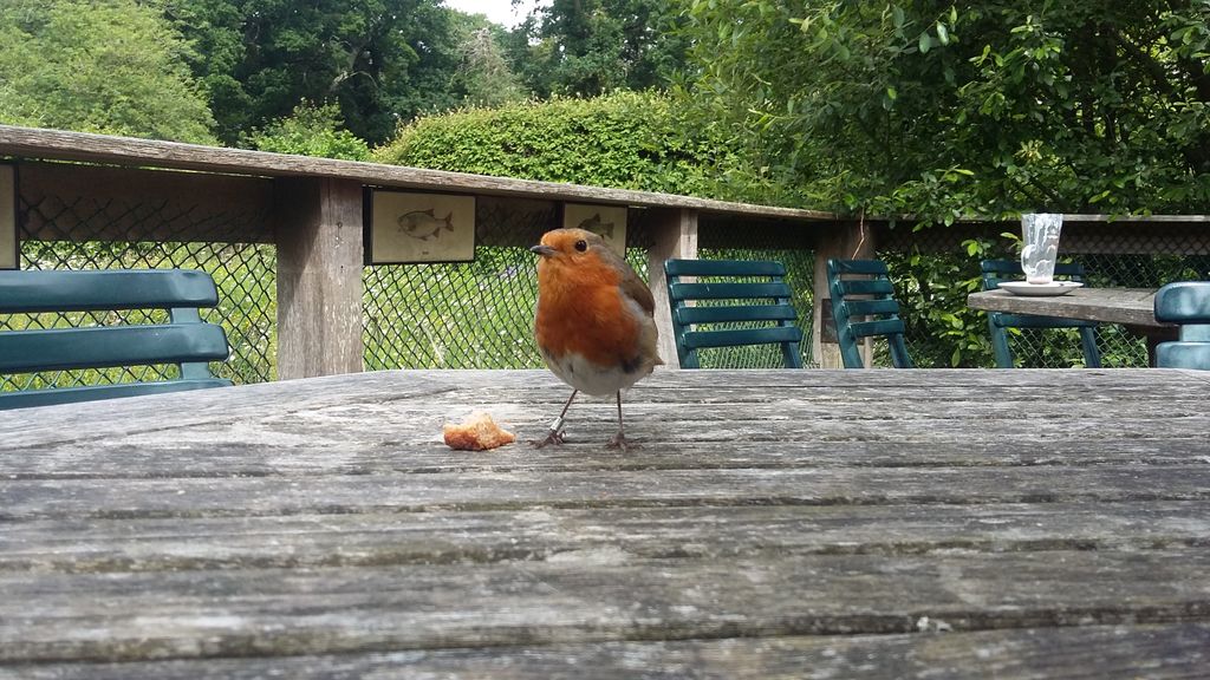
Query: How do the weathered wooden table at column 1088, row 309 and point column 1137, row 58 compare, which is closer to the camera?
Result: The weathered wooden table at column 1088, row 309 is nearer.
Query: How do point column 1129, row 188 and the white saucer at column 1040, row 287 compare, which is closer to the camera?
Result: The white saucer at column 1040, row 287 is nearer.
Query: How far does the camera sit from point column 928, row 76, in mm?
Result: I'd estimate 3988 millimetres.
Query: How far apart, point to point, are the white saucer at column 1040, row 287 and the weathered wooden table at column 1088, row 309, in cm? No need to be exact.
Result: I'd say 27 centimetres.
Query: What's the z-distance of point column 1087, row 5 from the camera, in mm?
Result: The depth is 3784 millimetres.
